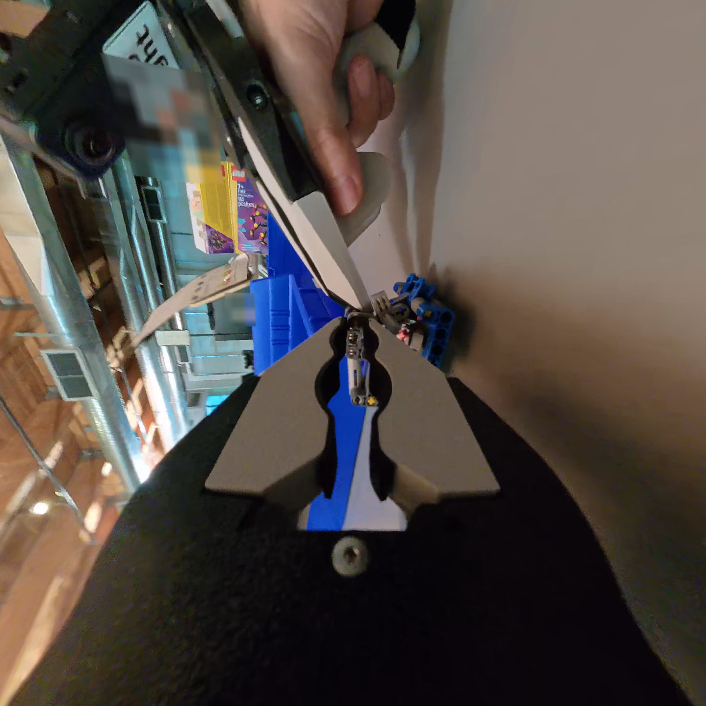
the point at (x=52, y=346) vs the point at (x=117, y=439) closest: The point at (x=52, y=346)
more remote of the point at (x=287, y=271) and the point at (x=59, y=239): The point at (x=59, y=239)
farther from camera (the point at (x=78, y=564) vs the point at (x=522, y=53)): The point at (x=78, y=564)
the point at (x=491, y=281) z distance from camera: 0.13 m
